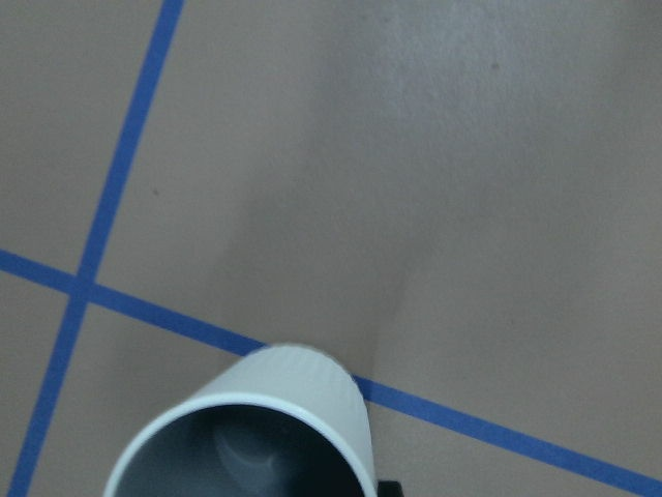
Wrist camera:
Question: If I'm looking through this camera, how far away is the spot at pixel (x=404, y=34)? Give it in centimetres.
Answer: 22.8 cm, roughly.

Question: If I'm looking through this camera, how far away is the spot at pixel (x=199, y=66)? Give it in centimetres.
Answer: 23.3 cm, roughly.

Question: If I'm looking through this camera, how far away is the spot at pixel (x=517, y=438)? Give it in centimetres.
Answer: 23.3 cm, roughly.

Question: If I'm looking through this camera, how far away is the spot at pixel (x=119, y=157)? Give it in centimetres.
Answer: 23.6 cm, roughly.

